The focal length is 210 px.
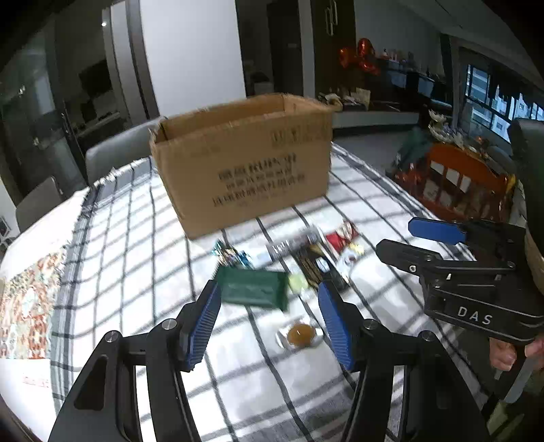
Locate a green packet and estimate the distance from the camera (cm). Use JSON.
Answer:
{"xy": [254, 289], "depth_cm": 22.7}

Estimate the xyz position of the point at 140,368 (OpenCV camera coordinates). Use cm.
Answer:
(-14.8, 15.7, 16.7)

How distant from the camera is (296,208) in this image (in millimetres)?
331

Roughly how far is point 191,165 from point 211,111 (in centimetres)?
15.5

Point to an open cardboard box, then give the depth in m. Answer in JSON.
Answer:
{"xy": [245, 159], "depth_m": 0.241}

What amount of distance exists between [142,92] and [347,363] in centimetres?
152.8

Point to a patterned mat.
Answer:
(24, 295)

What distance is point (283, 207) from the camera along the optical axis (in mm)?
326

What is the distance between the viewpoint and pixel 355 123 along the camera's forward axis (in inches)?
83.64

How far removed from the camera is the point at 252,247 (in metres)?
0.283

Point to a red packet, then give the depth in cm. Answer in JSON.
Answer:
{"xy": [342, 234], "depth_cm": 26.0}

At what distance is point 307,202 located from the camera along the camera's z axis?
339 mm

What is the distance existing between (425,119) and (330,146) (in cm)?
380.4

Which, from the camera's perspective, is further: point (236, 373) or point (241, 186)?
point (241, 186)

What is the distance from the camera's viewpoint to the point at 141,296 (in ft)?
0.769

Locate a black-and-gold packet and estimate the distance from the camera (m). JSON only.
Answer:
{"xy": [318, 264], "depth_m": 0.241}

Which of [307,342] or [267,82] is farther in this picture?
[267,82]

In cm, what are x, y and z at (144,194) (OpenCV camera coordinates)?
(-28.4, -8.3, 41.0)

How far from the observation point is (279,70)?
252.9 centimetres

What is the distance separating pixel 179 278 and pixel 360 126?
2.772 m

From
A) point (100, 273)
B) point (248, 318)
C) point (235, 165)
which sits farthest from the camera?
point (100, 273)

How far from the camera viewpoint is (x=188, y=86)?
1020 mm

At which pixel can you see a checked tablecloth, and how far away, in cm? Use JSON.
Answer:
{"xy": [136, 271], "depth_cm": 26.4}
